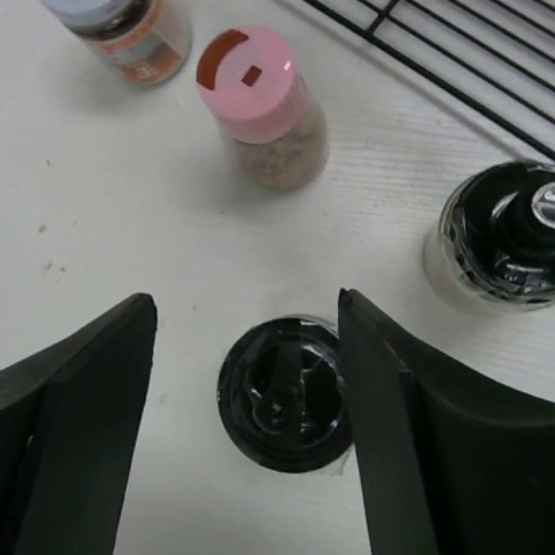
**Question:** Is the separation between the black flip cap at (288, 392) and the tool tip below 9 cm? Answer yes or no.
**Answer:** yes

